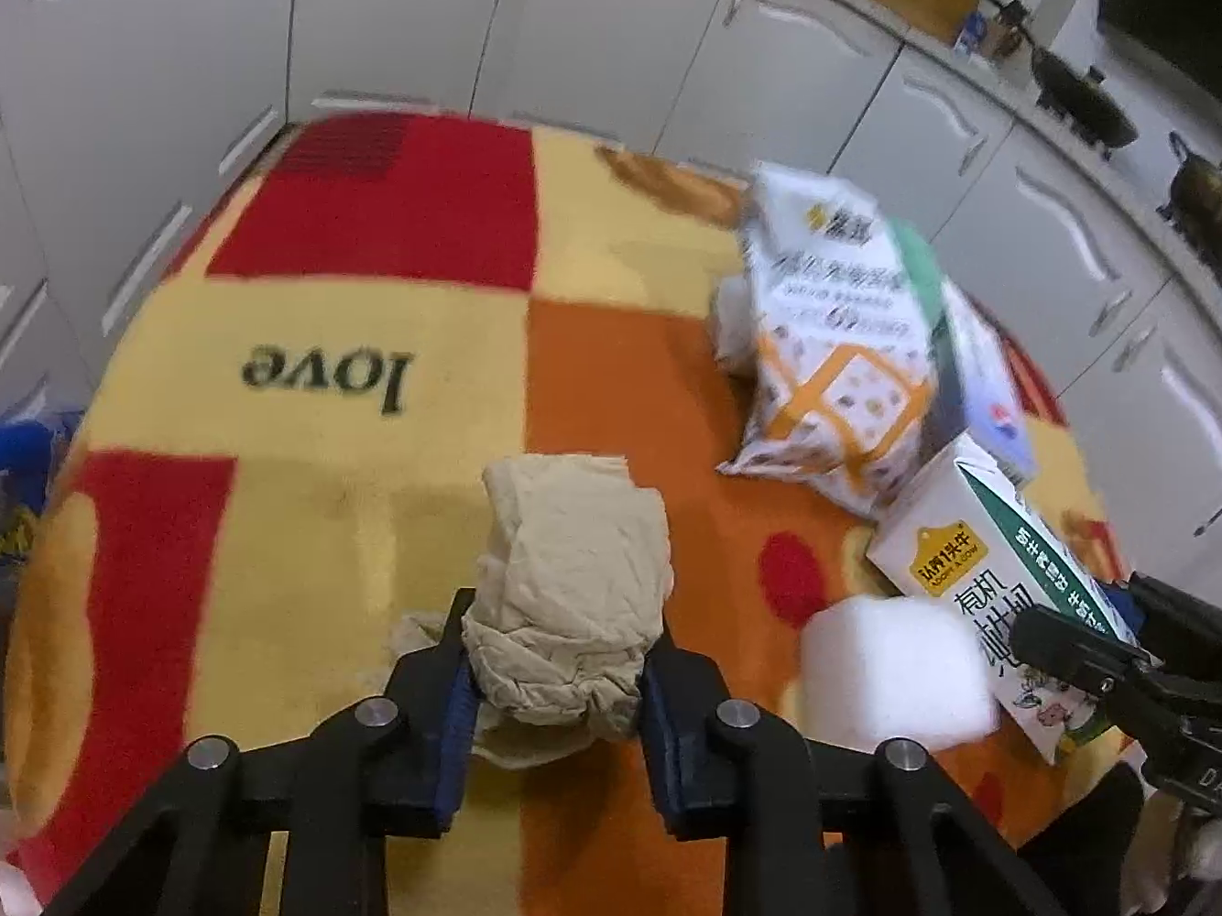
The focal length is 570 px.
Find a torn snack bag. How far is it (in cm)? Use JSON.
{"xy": [837, 353], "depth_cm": 17.8}
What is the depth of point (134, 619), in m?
0.108
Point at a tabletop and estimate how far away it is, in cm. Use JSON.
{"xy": [378, 288], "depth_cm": 19.0}
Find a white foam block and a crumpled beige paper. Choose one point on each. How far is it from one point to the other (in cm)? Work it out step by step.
White foam block: at (892, 672), depth ≈ 12.0 cm
Crumpled beige paper: at (572, 591), depth ≈ 9.4 cm
Gap across the image ≈ 8.9 cm
Depth gap = 12.0 - 9.4 = 2.6 cm
Straight-line distance = √(gap across the image² + depth gap²) = √(8.9² + 2.6²) = 9.3 cm
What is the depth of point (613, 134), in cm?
118.6
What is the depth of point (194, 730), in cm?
10.0
